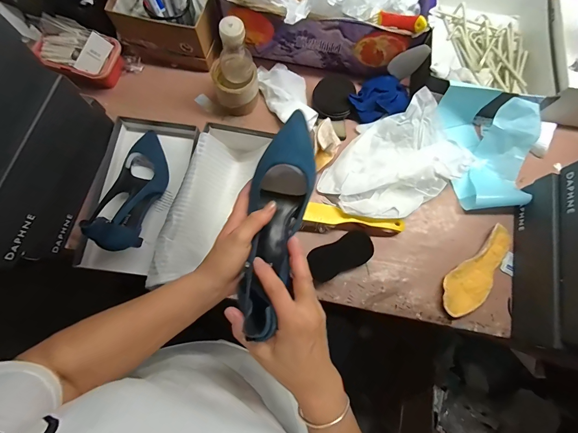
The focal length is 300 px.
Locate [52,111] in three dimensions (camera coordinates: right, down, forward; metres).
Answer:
(-0.355, -0.157, 0.458)

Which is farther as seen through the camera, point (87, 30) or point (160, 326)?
point (87, 30)

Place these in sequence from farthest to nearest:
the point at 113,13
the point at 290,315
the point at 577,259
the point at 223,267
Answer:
the point at 113,13 → the point at 577,259 → the point at 223,267 → the point at 290,315

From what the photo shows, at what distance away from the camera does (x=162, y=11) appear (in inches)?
23.30

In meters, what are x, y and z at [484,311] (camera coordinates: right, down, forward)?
(0.363, 0.177, 0.567)

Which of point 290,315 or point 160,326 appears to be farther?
point 160,326

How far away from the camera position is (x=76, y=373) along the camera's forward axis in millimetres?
314

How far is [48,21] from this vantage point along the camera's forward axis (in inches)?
24.09

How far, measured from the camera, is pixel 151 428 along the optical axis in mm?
246

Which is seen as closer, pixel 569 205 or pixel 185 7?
pixel 569 205

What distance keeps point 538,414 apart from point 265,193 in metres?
0.98

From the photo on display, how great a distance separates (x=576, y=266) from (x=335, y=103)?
502 mm

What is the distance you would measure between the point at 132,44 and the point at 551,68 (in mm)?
849

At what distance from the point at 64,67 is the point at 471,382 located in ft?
4.15

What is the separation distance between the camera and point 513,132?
0.60m

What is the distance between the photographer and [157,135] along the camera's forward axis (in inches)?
24.61

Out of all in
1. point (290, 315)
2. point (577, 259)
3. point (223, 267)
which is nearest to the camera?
point (290, 315)

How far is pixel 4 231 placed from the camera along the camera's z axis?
0.43 meters

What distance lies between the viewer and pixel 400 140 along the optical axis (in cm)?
63.0

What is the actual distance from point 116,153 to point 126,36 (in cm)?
24.6

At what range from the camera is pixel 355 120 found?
0.65m

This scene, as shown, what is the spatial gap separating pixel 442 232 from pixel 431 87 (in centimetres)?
28.3

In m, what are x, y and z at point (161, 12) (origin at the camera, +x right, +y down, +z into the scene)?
(-0.245, -0.393, 0.588)
